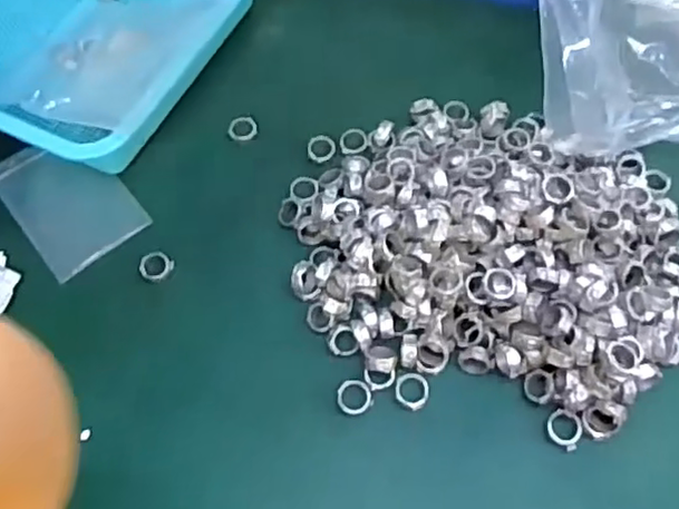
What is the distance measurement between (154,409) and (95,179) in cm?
19.3

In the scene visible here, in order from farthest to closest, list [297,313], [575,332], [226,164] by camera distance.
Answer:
1. [226,164]
2. [297,313]
3. [575,332]

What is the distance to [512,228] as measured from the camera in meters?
0.487

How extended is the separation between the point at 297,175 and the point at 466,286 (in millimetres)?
169

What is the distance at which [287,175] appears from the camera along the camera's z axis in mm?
556

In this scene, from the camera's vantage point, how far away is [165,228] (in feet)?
1.790

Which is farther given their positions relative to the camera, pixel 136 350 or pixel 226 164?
pixel 226 164

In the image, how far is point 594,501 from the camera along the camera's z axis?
0.451 m

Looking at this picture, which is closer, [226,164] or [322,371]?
[322,371]

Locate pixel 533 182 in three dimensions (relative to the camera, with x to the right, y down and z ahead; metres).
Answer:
(0.138, -0.052, 0.501)

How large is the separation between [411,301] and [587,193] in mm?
144

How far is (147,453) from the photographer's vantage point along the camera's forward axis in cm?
47.4

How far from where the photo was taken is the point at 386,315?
1.608 feet

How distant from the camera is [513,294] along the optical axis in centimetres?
46.6

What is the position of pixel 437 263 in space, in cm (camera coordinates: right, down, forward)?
(6.7, 0.6, 48.1)

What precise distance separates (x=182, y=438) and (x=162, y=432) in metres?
0.014

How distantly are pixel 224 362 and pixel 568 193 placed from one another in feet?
0.872

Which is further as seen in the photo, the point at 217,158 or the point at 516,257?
the point at 217,158

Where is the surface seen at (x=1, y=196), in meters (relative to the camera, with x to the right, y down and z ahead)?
(-0.264, -0.046, 0.551)

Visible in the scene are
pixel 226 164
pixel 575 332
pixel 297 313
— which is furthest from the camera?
pixel 226 164

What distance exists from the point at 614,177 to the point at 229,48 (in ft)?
1.108

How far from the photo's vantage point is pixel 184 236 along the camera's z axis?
542 millimetres

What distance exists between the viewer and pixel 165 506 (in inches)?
18.18
